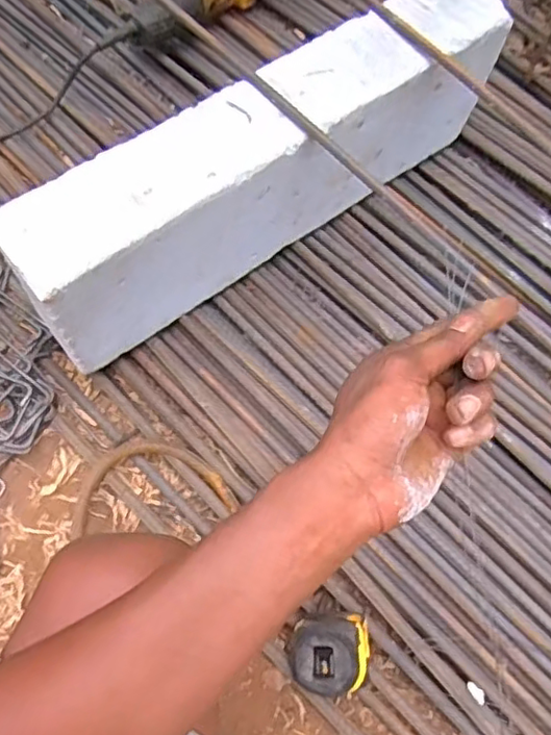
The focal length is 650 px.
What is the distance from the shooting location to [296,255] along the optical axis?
0.841 metres

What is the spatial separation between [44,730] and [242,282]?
1.926 feet

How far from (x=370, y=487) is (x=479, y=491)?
445mm

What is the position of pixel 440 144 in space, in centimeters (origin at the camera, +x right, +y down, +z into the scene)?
(22.8, -30.9, 90.8)

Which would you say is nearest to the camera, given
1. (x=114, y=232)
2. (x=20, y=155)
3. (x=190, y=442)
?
(x=114, y=232)

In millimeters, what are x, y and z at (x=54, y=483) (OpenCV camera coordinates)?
(-250, 132, 736)

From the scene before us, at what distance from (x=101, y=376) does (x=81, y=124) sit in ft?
1.249

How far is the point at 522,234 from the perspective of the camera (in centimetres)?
88.6

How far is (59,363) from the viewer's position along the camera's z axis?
0.789 metres

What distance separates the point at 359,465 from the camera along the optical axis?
1.100ft

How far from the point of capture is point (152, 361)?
2.534 ft

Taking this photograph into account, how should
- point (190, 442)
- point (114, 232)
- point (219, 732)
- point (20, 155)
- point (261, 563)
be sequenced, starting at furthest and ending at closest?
point (20, 155), point (190, 442), point (219, 732), point (114, 232), point (261, 563)

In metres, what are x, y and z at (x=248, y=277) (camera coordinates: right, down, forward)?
(-0.034, -0.113, 0.820)

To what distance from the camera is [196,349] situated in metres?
0.780

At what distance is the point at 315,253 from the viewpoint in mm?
846

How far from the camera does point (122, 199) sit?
0.612 metres

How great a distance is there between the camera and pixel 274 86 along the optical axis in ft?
2.222

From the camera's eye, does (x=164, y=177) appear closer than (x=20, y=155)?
Yes

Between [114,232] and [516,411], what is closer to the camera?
[114,232]

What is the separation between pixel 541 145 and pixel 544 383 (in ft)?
1.244

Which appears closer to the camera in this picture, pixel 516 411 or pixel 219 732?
pixel 219 732

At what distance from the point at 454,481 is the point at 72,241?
0.479 m

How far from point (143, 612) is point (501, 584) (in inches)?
19.43
